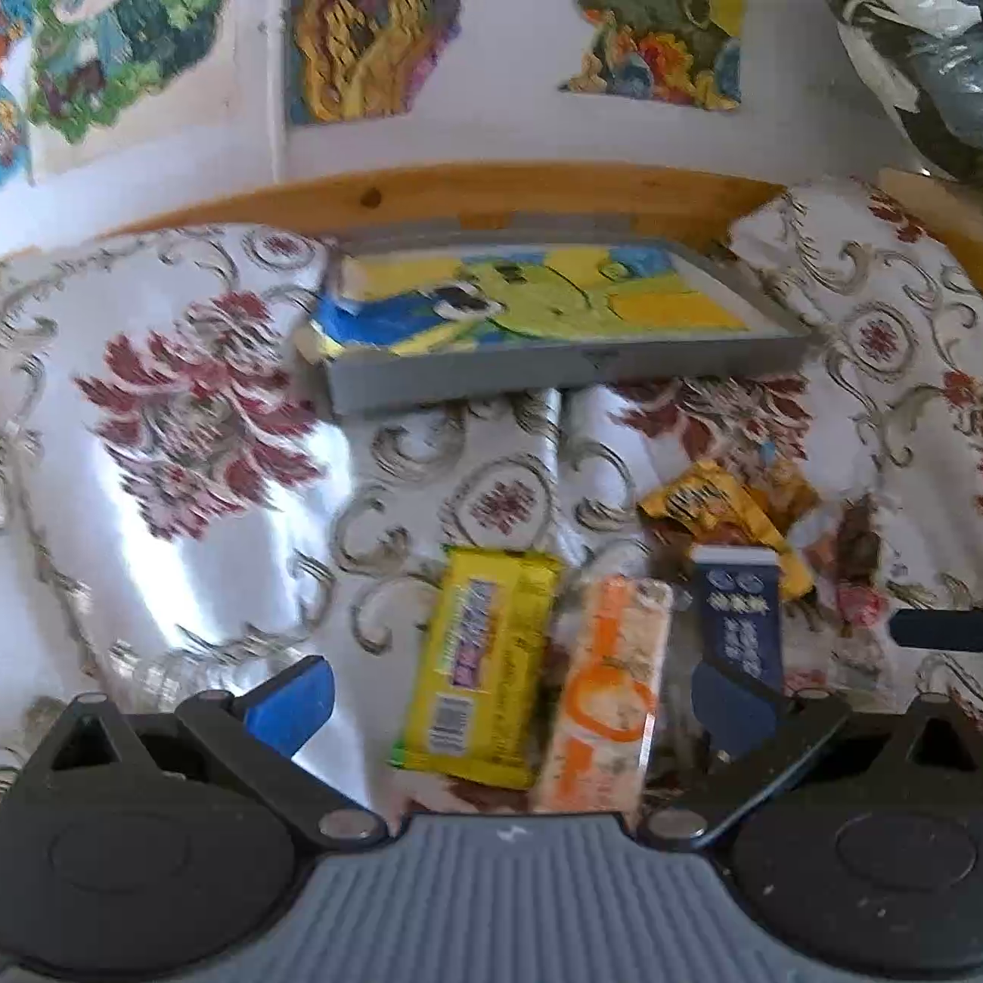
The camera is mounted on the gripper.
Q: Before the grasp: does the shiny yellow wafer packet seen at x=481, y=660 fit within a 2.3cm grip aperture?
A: No
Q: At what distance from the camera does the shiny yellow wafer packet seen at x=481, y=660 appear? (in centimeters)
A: Around 23.8cm
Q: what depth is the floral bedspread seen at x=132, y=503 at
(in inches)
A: Around 9.1in
